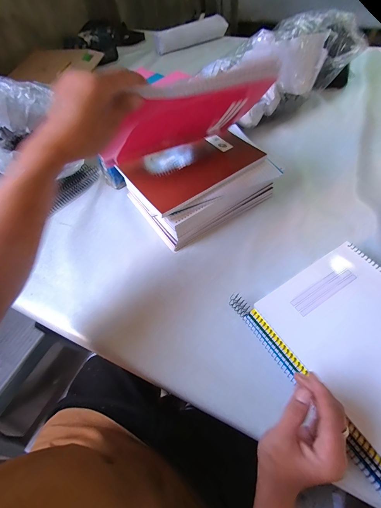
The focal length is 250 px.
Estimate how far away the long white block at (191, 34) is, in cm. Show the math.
Edges: (154, 45), (227, 23)
Real size ≈ 30.4 cm
Size in pixels = √((227 − 154)² + (45 − 23)²) = 76 px
Depth = focal length × real size ÷ size in pixels = 250 × 30.4 ÷ 76 = 100.0 cm
